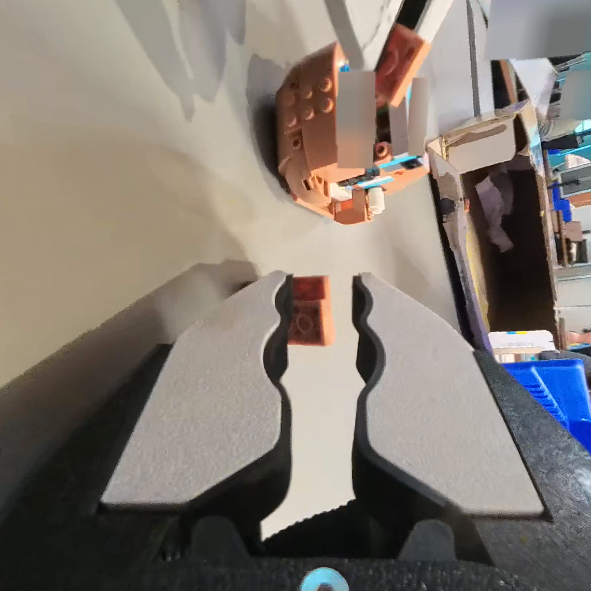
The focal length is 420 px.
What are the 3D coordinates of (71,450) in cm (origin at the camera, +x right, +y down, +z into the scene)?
(-3.7, 2.6, 7.3)

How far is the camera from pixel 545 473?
0.214 feet

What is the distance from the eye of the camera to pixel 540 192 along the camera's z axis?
1.388ft

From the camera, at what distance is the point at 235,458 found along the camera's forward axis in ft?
0.23

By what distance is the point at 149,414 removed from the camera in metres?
0.08

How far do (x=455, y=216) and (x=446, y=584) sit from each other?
0.36m

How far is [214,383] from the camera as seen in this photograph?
8.5cm

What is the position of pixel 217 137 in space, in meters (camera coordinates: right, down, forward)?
(-0.027, -0.057, 0.156)

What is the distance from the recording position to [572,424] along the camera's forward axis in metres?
0.35

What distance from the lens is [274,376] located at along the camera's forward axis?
0.330 ft

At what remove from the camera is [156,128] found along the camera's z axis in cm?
13.5

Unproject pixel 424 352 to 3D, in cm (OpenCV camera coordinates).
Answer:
(3.0, 1.3, 9.2)

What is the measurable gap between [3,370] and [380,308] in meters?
0.09

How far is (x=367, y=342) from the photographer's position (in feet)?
0.32
